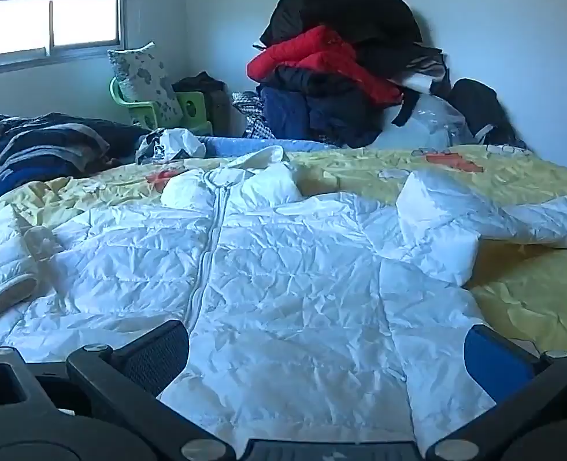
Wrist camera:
Of the small white puffer jacket located at 280,276 and the spot at pixel 55,107, is the latter farther from the camera? Return a boolean.
Answer: true
From the camera, how far is the spot at pixel 309,171?
Answer: 32.4 inches
Judging from the image, how far is the spot at pixel 309,171 from the small white puffer jacket located at 280,276?
Answer: 16.5 inches
So how far is the spot at pixel 302,252 from the spot at pixel 422,303?
Answer: 6.4 inches
